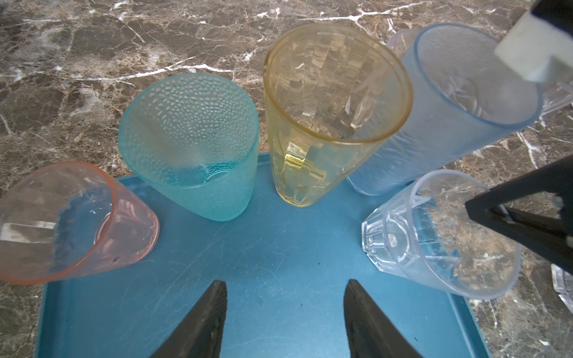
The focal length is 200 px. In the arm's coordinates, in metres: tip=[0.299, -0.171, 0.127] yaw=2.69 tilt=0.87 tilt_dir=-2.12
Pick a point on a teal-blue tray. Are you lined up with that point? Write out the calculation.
Teal-blue tray: pixel (279, 263)
Going straight down, the gripper lands at: (269, 281)
Offset right in the image ~ 0.010 m
Offset up in the image ~ 0.015 m
Image right, in the arm's axes = (cos(yaw), sin(yaw)) = (cos(2.69), sin(2.69)) = (-0.900, 0.436)
Image up, in the arm's axes = (-sin(yaw), cos(yaw)) = (-0.436, -0.900)
Move = offset right * image right + offset up * image up = 0.010 * (-0.900, 0.436) + 0.015 * (-0.436, -0.900) = (-0.016, -0.009) m
Goal = tip + move = (0.299, -0.171) + (-0.016, -0.009) = (0.283, -0.180) m
Length of the move = sqrt((-0.016)**2 + (-0.009)**2) = 0.018 m
Lined up (within 0.02 m)? 0.018 < 0.02, so yes
